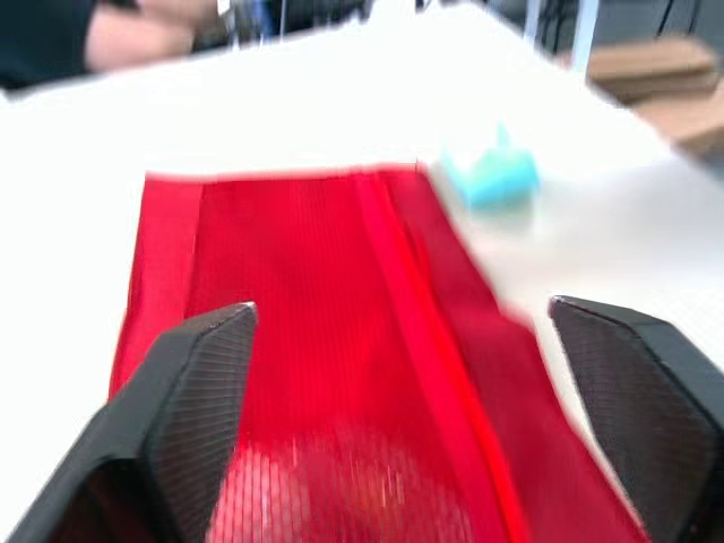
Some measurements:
- Depth of the surface at <631, 367> from the viewer? Report lengths in inches.
- roughly 2.8 inches
- Which of the surface at <597, 415> and the surface at <465, 276> is the camera farther from?
- the surface at <465, 276>
- Tell me the distance between the camera and the surface at <524, 192>. Report lengths in inches.
- roughly 10.2 inches
- Is the surface at <649, 327> further away from the camera than the surface at <140, 19>?
- no
